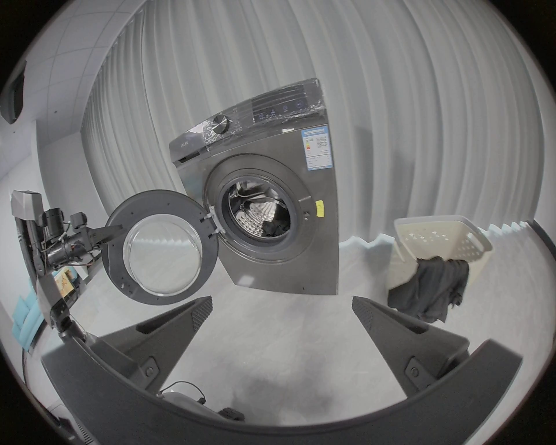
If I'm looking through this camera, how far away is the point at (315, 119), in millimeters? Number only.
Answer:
328
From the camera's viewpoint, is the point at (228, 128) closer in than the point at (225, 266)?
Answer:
Yes
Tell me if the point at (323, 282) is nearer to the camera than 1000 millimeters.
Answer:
Yes
